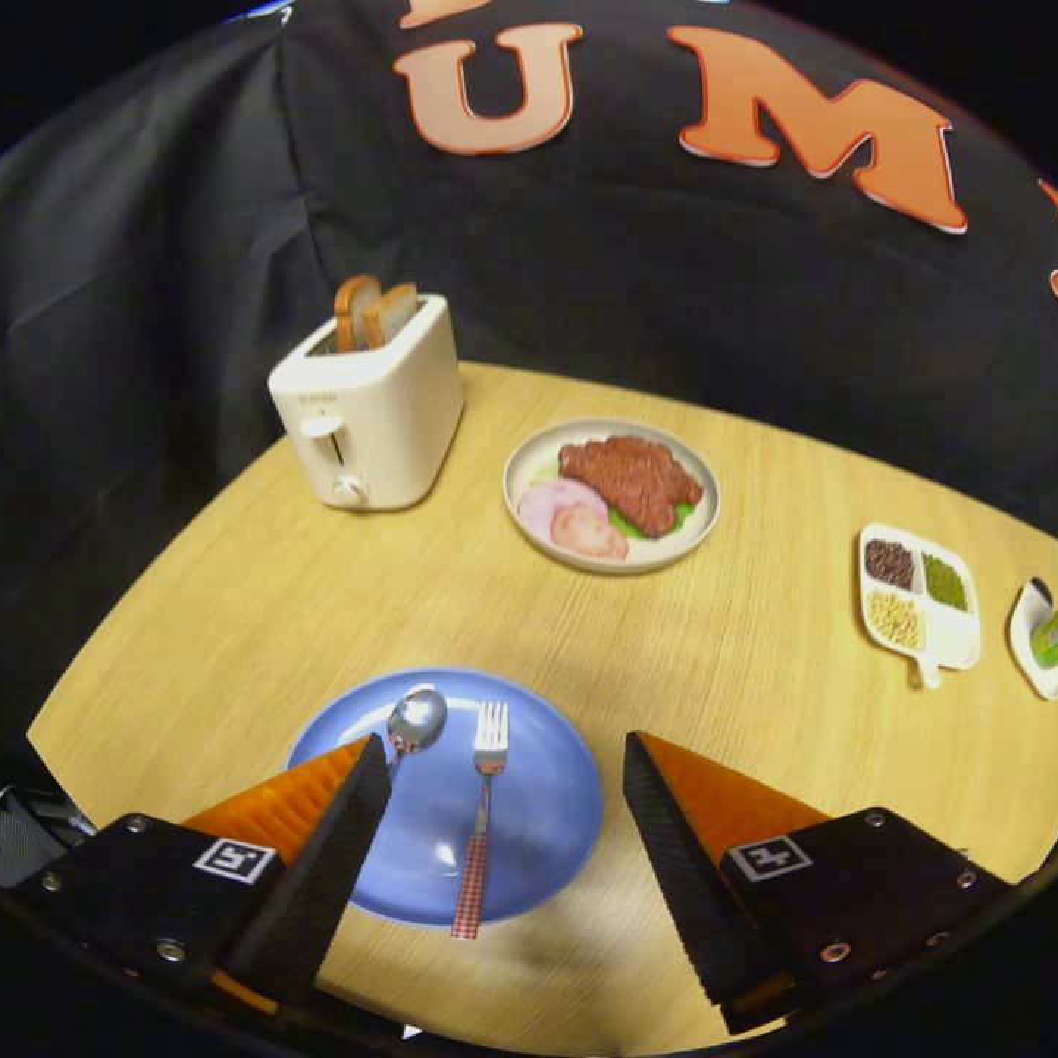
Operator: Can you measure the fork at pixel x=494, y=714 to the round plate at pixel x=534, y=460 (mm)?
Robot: Approximately 314 mm.
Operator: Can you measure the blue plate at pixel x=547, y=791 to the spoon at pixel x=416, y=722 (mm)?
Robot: Approximately 101 mm.
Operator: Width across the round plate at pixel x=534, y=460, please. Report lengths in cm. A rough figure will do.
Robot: It measures about 21 cm.
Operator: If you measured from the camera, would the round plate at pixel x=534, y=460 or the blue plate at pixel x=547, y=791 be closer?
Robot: The blue plate, I think.
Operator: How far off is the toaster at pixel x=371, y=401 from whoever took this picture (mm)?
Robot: About 372 mm from the camera.
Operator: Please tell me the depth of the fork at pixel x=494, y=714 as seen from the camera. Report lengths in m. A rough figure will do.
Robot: Estimated at 0.31 m.
